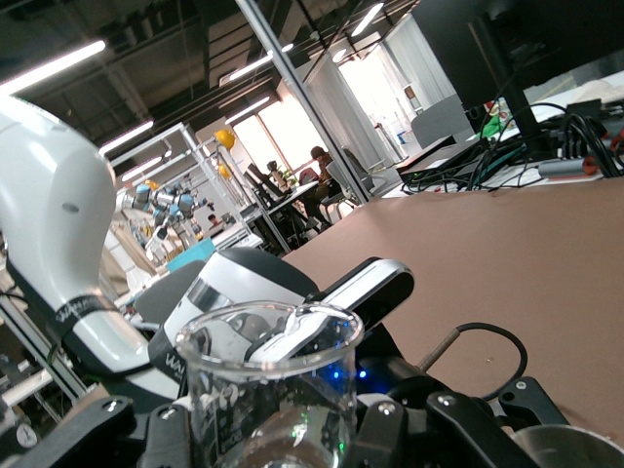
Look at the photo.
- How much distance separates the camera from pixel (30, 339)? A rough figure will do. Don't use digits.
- one hundred sixteen centimetres
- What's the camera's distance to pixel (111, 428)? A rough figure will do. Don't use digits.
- ten centimetres
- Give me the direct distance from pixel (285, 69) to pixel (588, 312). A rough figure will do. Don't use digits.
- one hundred nineteen centimetres
